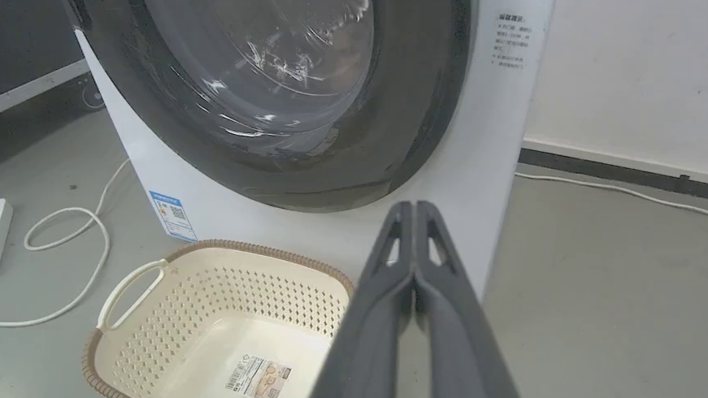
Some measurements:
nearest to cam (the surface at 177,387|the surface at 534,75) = the surface at 534,75
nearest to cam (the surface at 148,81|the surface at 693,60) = the surface at 148,81
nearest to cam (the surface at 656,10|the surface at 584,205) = the surface at 656,10
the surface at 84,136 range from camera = 120.1 cm
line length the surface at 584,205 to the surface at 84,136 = 131.3 cm
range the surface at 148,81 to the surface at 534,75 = 46.9 cm
